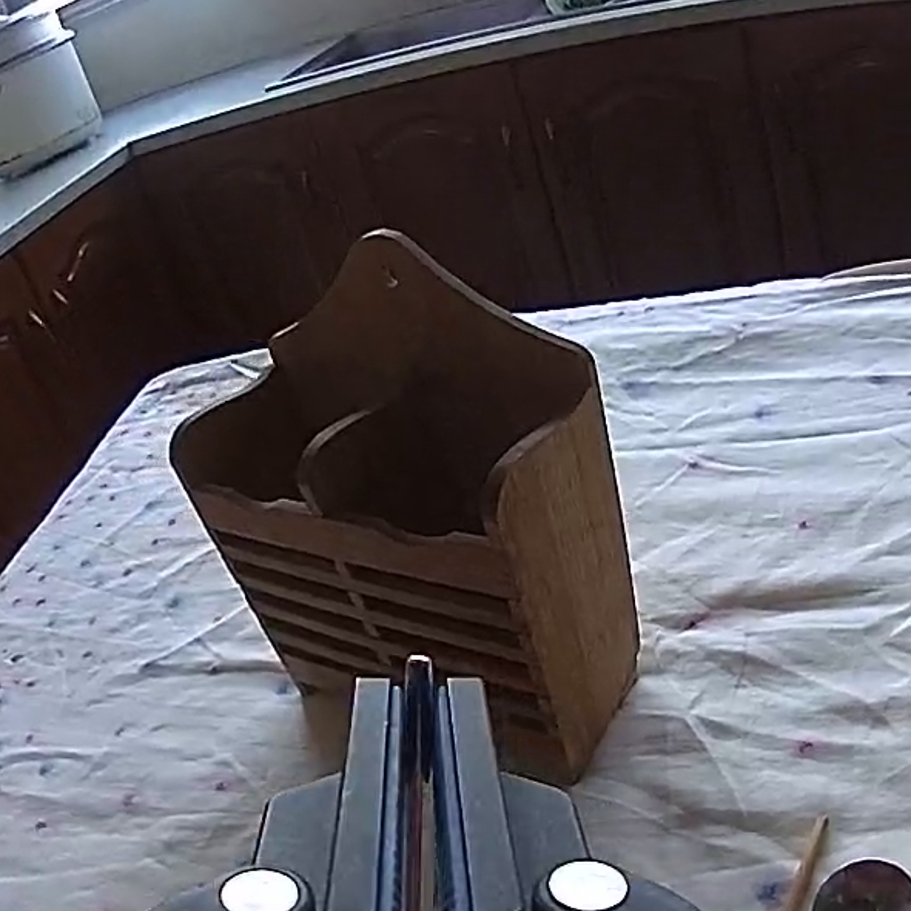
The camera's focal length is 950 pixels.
1. Tell me the width of the wooden utensil holder in the real world.
(1) 18.1 cm
(2) 9.3 cm
(3) 35.2 cm
(4) 4.7 cm
(1)
2. What is the true 3D distance from the wooden utensil holder near <415, 483> to the metal spoon near <868, 900>?
(1) 10.8 cm
(2) 20.6 cm
(2)
3. Camera distance of the wooden utensil holder?
(1) 13.2 cm
(2) 20.8 cm
(3) 51.9 cm
(4) 32.9 cm
(4)
